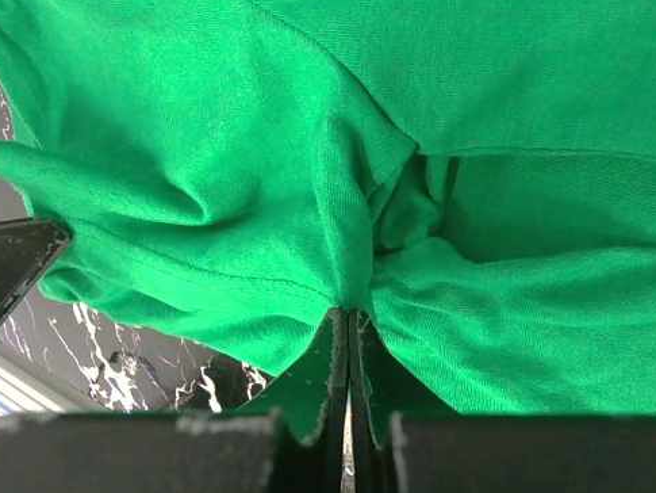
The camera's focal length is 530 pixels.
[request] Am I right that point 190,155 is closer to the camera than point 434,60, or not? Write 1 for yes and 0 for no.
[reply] 0
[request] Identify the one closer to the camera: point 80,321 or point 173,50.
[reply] point 173,50
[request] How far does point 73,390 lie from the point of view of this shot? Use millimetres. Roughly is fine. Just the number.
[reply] 401
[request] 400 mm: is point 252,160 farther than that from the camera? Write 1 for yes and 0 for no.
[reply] 0
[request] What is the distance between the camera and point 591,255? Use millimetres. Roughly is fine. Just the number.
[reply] 122
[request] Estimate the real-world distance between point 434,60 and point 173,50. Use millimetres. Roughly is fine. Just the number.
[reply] 91
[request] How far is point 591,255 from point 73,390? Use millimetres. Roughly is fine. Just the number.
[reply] 391
